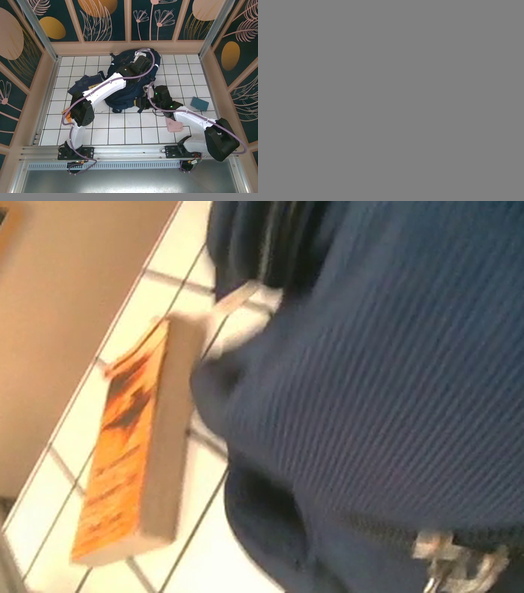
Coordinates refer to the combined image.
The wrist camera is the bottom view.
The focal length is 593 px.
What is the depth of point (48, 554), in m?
0.51
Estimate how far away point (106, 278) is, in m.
0.63
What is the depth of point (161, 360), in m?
0.43
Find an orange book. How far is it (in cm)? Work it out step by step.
Pixel: (128, 455)
Endpoints: (120, 558), (167, 316)
Size in pixels = sqrt((167 - 120)^2 + (558 - 316)^2) = 247 px
Actual size: about 18.3 cm
Distance = focal length * actual size / size in pixels = 593 * 18.3 / 247 = 43.9 cm
